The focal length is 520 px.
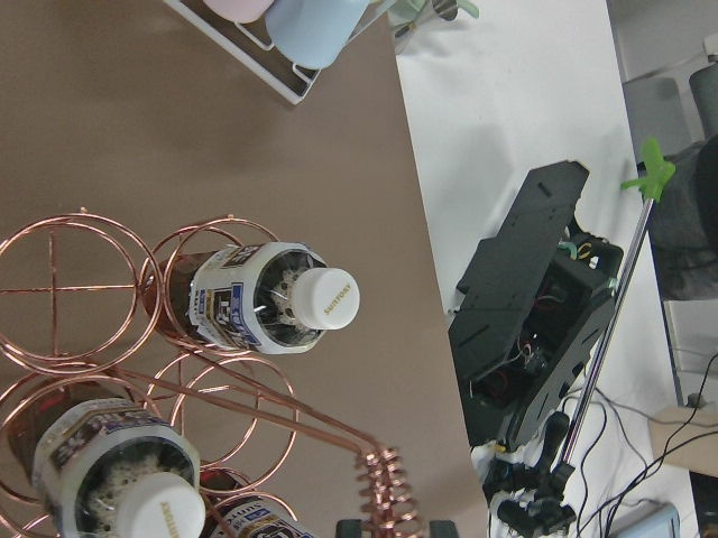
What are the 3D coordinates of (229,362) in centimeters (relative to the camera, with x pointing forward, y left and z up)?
(50.7, 12.6, -8.8)

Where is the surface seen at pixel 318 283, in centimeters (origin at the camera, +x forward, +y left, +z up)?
(28.3, 2.2, -0.6)

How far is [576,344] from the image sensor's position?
2.555 feet

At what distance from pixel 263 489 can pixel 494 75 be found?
0.791m

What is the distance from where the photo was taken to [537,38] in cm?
103.3

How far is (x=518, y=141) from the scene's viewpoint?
968 millimetres

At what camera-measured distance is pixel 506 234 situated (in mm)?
863

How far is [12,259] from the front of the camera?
0.417 metres

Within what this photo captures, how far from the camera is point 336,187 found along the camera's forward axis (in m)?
0.602

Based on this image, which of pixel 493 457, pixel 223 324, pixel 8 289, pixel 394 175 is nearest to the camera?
pixel 223 324

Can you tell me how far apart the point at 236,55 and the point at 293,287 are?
0.349 metres

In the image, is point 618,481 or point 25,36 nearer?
point 25,36

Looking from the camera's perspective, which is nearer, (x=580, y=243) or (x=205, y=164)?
(x=205, y=164)

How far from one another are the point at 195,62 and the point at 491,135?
0.572 m

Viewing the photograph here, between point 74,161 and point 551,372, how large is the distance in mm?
646

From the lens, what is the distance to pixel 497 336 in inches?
28.86

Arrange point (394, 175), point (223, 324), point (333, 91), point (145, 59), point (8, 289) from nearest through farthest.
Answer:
point (223, 324), point (8, 289), point (145, 59), point (333, 91), point (394, 175)

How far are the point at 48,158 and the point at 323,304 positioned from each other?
0.307m

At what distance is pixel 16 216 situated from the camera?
420 mm

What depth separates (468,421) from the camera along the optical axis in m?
0.729

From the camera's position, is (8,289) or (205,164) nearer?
(8,289)

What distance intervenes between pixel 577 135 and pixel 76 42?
94.0cm

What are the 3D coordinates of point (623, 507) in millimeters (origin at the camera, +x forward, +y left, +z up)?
(972, -493, -440)
